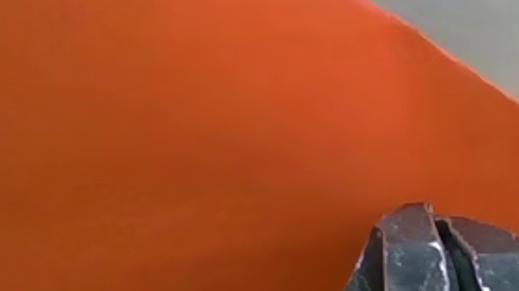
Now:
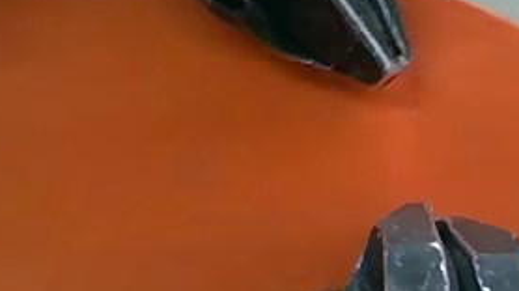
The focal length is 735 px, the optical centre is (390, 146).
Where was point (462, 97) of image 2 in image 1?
hidden
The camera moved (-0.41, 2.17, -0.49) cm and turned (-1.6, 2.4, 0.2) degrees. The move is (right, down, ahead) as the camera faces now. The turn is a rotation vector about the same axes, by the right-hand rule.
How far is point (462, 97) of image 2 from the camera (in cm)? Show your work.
Match in image 1: hidden, so can't triangulate
Depth ≈ 12.6 cm
